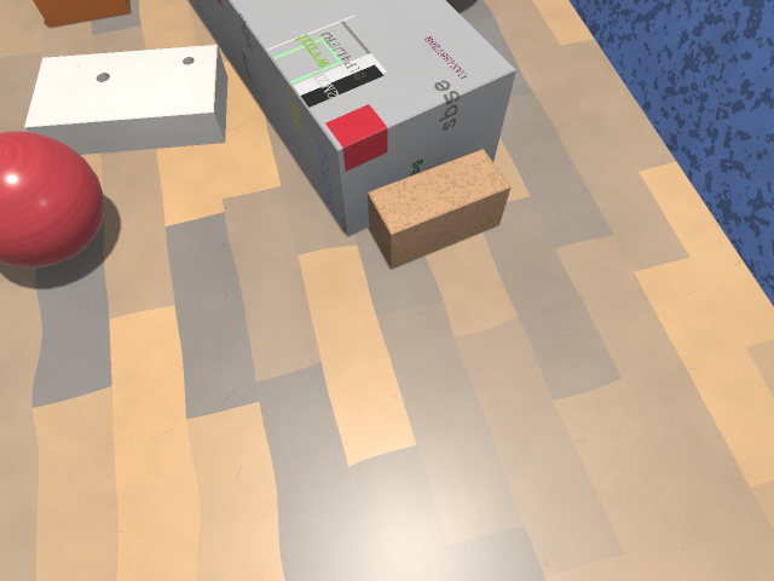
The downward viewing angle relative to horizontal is 62°.
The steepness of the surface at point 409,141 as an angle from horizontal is 90°.
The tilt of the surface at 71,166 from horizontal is 62°.
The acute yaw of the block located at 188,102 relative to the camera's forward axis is 85°.
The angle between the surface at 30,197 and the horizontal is 48°.
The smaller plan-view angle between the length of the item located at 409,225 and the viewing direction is 66°.
